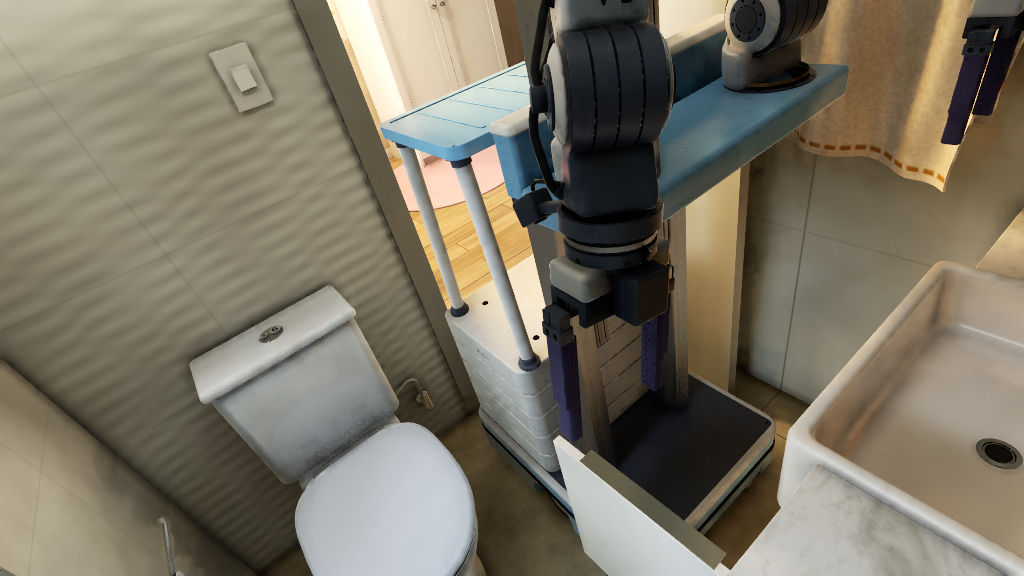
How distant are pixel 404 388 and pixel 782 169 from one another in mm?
1263

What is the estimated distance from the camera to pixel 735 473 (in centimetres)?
122.7

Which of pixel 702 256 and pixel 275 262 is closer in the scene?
pixel 275 262

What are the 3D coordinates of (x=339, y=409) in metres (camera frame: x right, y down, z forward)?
(-0.450, 0.317, 1.285)

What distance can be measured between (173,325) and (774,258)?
154.7 centimetres

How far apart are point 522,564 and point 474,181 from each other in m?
1.090

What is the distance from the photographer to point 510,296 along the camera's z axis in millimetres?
1008

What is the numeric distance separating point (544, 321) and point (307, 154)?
102.4cm

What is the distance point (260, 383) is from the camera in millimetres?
1128

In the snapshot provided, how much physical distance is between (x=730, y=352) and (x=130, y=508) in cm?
158.3

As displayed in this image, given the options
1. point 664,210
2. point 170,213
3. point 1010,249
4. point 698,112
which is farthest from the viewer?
point 170,213

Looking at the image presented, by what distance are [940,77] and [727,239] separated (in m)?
0.535

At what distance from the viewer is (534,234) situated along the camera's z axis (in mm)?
885

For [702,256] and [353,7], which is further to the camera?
[353,7]

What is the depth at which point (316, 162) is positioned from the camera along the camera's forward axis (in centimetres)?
119.0

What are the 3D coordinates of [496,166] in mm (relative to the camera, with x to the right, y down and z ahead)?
(-115, -903, 3666)

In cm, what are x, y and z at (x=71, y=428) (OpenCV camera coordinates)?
(-93.6, 29.8, 104.7)

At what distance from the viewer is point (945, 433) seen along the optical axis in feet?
2.262

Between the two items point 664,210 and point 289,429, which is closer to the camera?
point 664,210

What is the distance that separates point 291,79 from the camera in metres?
1.094

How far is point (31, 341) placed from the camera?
3.230 ft

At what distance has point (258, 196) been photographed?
3.739 ft

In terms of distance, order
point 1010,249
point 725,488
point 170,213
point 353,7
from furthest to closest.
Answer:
point 353,7 > point 725,488 > point 170,213 > point 1010,249
